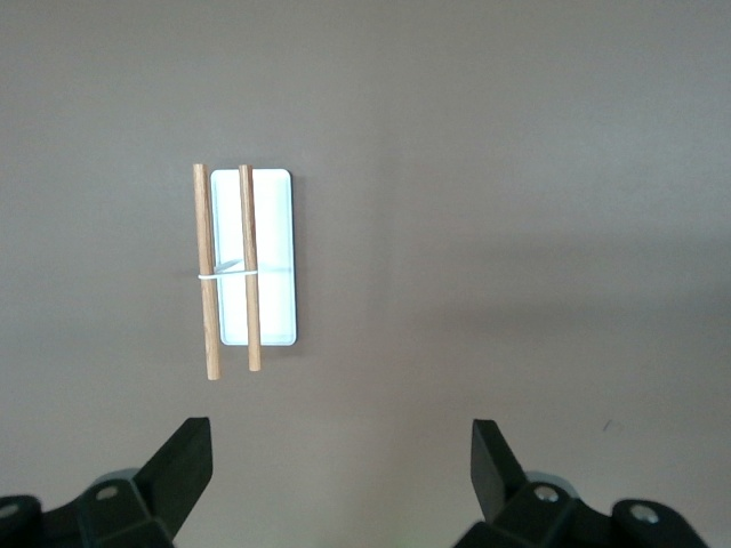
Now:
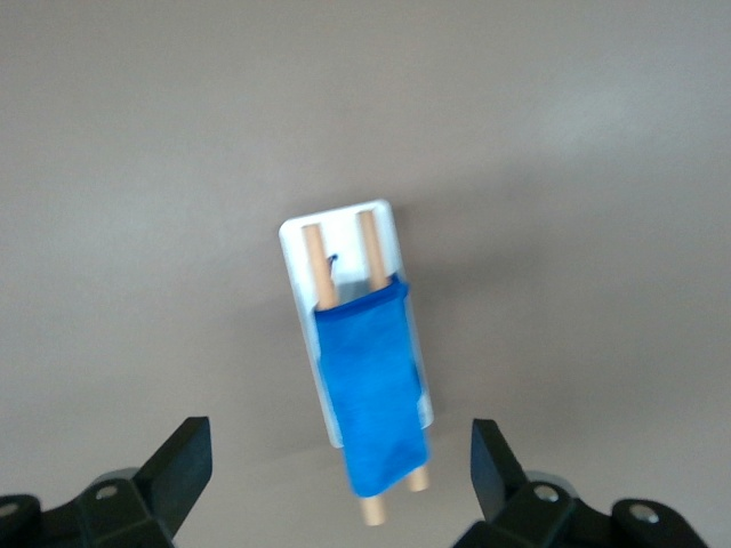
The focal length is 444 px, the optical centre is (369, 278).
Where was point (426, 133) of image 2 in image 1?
[328, 126]
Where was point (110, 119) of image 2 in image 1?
[111, 76]
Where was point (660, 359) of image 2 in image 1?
[485, 336]
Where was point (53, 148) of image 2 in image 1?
[70, 89]
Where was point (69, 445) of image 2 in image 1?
[42, 297]
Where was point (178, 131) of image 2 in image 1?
[155, 93]
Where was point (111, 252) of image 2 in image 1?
[95, 168]
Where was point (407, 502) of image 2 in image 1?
[270, 400]
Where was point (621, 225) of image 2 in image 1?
[468, 224]
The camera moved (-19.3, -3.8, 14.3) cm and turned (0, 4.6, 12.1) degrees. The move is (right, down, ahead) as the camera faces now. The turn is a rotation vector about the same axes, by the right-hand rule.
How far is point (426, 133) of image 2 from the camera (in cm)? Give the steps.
Match in image 1: (328, 126)
Lens distortion: small
Corrected for the turn = (328, 126) rotated by (0, -4.6, -12.1) degrees = (260, 140)
Disparity in x = 260 - 426 = -166 px
Pixels from centre = 260 - 369 = -109 px
Depth = (focal length * move right - pixels from centre * move ahead) / disparity = (444 * (-19.3) - (-109) * 14.3) / (-166) = (-8569.2 - (-1558.7)) / (-166) = -7010.5 / (-166) = 42.2 cm
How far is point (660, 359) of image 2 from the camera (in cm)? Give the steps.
Match in image 1: (485, 336)
Lens distortion: small
Corrected for the turn = (485, 336) rotated by (0, -4.6, -12.1) degrees = (457, 314)
Disparity in x = 457 - 660 = -203 px
Pixels from centre = 457 - 369 = 88 px
Depth = (focal length * move right - pixels from centre * move ahead) / disparity = (444 * (-19.3) - 88 * 14.3) / (-203) = (-8569.2 - 1258.4) / (-203) = -9827.6 / (-203) = 48.4 cm
